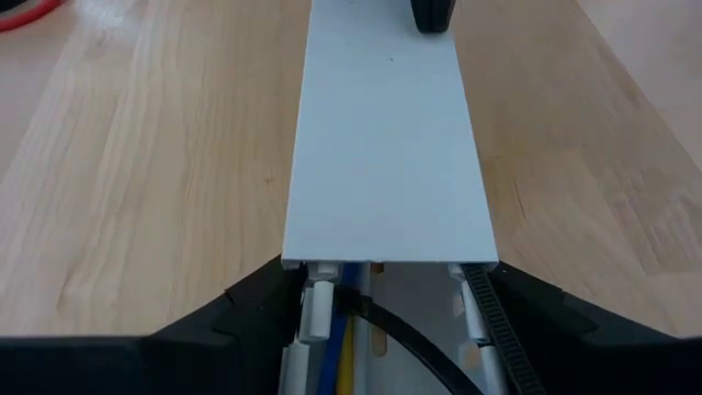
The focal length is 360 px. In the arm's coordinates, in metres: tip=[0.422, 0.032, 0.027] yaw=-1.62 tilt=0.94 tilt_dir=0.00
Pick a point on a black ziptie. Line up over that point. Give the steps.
Black ziptie: pixel (411, 336)
Spot straight below the gripper: (386, 262)
Error right in the picture ≈ 0.006 m
Error up in the picture ≈ -0.021 m
Picture right, in the arm's axes = (cos(yaw), sin(yaw)) = (cos(-1.62), sin(-1.62)) = (-0.049, -0.999)
Picture up, in the arm's axes = (-sin(yaw), cos(yaw)) = (0.999, -0.049)
Move = error right * picture right + error up * picture up = 0.006 * (-0.049, -0.999) + (-0.021) * (0.999, -0.049) = (-0.021, -0.005) m
Goal = tip + move = (0.422, 0.032) + (-0.021, -0.005) = (0.401, 0.027) m
Distance to move = sqrt((-0.021)^2 + (-0.005)^2) = 0.022 m
Lined up already (within 0.02 m)? 0.022 >= 0.02, so no
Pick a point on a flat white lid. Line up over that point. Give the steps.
Flat white lid: pixel (383, 143)
Spot straight below the gripper: (386, 262)
Error right in the picture ≈ 0.000 m
Error up in the picture ≈ 0.024 m
Picture right, in the arm's axes = (cos(yaw), sin(yaw)) = (cos(-1.62), sin(-1.62)) = (-0.049, -0.999)
Picture up, in the arm's axes = (-sin(yaw), cos(yaw)) = (0.999, -0.049)
Move = error right * picture right + error up * picture up = 0.000 * (-0.049, -0.999) + 0.024 * (0.999, -0.049) = (0.024, -0.001) m
Goal = tip + move = (0.422, 0.032) + (0.024, -0.001) = (0.446, 0.031) m
Distance to move = sqrt(0.024^2 + (-0.001)^2) = 0.024 m
Lined up already (within 0.02 m)? 0.024 >= 0.02, so no
